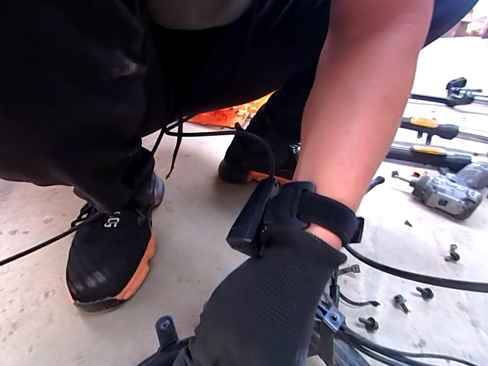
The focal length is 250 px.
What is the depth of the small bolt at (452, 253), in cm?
40.6
